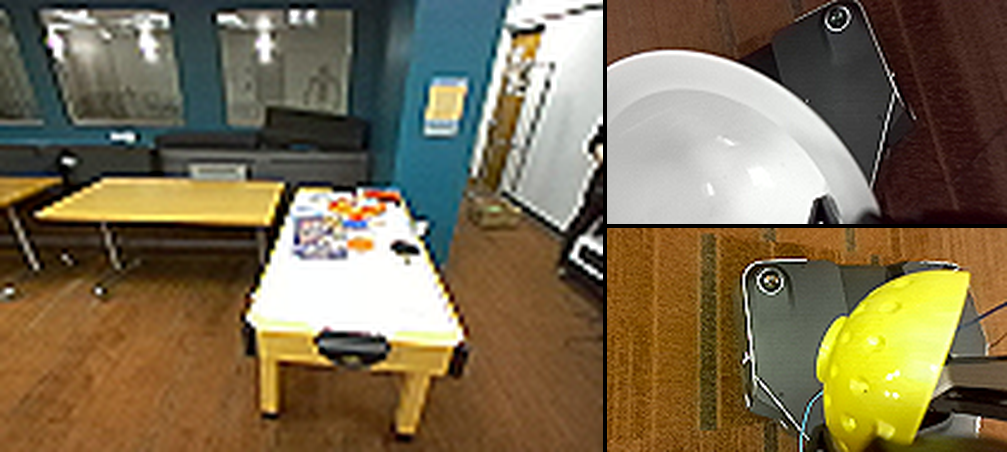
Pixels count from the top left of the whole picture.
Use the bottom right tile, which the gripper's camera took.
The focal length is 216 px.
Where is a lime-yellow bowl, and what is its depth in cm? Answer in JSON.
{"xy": [893, 360], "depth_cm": 8.0}
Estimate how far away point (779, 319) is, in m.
0.457
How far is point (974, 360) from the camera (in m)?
0.236
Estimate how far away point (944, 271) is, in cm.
9.0
